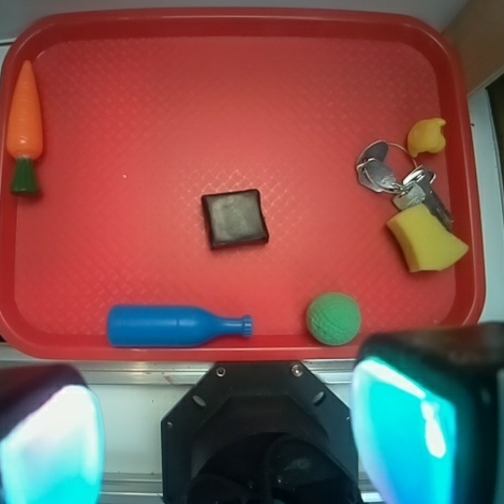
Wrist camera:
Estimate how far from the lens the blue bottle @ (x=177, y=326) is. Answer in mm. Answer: 265
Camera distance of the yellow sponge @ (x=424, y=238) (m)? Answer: 0.282
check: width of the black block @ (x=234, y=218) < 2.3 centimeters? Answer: No.
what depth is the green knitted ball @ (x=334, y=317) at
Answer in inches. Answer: 10.6
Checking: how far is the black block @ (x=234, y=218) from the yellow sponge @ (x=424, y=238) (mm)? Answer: 155
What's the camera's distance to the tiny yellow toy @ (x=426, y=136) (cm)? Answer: 29.1
